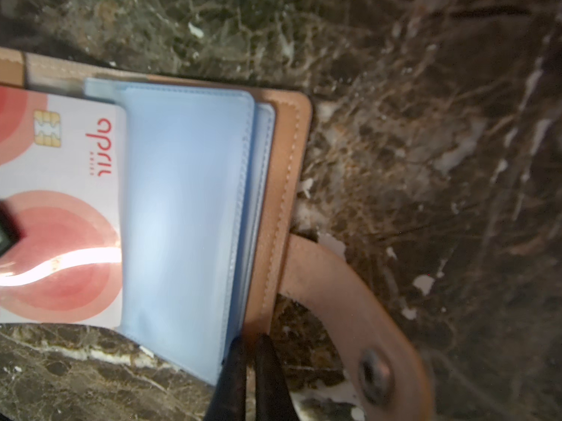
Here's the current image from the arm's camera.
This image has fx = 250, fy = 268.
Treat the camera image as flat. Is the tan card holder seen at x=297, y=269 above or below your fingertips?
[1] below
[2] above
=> 2
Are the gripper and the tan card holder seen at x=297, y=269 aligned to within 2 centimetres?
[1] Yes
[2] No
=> 2
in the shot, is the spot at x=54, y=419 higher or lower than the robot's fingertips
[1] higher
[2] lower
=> 2
